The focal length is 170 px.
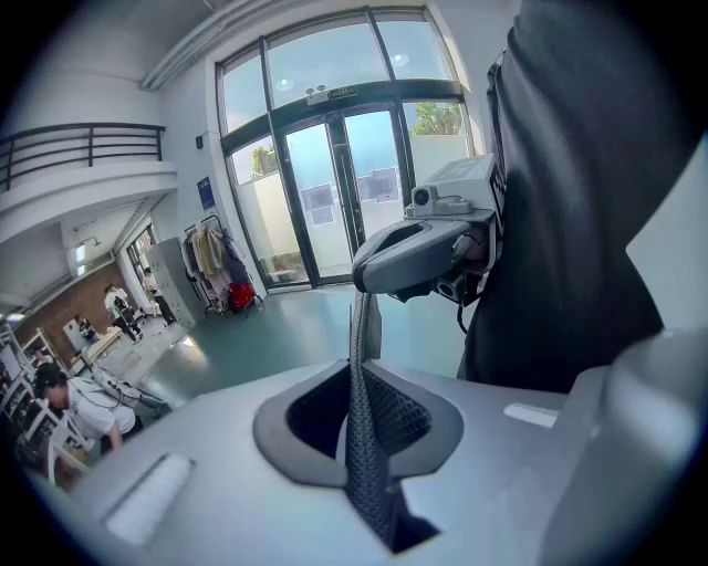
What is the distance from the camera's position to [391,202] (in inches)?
82.02

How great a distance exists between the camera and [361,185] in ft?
6.610

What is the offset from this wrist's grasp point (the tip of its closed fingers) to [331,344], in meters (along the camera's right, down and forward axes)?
(-0.232, 0.608, 1.499)

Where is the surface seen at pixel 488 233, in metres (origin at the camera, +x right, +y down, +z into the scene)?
(0.132, -0.045, 0.134)

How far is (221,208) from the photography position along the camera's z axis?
1952 millimetres

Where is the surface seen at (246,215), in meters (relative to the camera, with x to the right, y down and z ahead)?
(-1.728, -1.036, 2.313)

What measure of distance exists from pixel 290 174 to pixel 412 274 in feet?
8.366

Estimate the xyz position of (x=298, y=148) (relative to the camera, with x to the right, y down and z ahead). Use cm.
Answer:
(-75.0, -177.4, 185.3)

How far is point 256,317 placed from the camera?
87.34 inches

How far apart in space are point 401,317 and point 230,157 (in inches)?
133.35

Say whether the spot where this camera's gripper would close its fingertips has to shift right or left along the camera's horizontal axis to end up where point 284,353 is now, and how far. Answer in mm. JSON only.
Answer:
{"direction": "left", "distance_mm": 723}

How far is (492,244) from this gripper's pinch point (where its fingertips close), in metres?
0.155

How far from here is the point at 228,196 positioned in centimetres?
202.6

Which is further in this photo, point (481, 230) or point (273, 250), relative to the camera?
point (273, 250)

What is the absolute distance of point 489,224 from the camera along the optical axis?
0.129m

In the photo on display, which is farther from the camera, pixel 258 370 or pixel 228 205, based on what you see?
pixel 228 205

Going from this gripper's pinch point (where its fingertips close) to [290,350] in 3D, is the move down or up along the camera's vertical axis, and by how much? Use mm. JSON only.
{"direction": "down", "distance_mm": 700}

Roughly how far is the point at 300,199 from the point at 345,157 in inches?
33.19

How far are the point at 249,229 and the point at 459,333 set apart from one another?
3.210 metres

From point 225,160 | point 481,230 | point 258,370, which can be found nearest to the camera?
point 481,230

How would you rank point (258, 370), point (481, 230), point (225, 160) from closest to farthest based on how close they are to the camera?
point (481, 230)
point (258, 370)
point (225, 160)

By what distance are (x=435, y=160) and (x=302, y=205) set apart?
1901mm

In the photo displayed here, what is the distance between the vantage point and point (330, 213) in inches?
87.55

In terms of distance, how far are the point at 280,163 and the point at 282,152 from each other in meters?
0.171

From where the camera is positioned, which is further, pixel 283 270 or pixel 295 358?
pixel 283 270

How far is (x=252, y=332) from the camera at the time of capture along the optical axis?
194.3cm

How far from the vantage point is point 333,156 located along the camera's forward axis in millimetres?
1859
